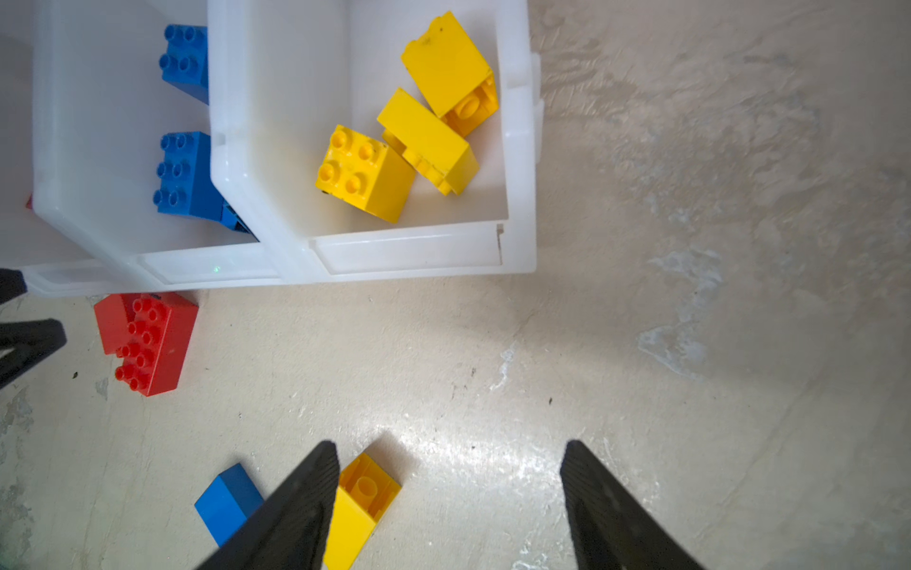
Q: If a cursor that belongs on the blue lego at (229, 501) sat on the yellow lego at (444, 62) instead, which way would it be off, right or left?
A: Right
Q: After a horizontal flip of the picture, would the yellow lego at (444, 62) sit further to the right or left than the blue lego at (229, 501)?
A: Left
Q: Looking from the bottom of the picture upward, is the blue lego at (229, 501) seen earlier than the yellow lego at (444, 62)?
A: Yes
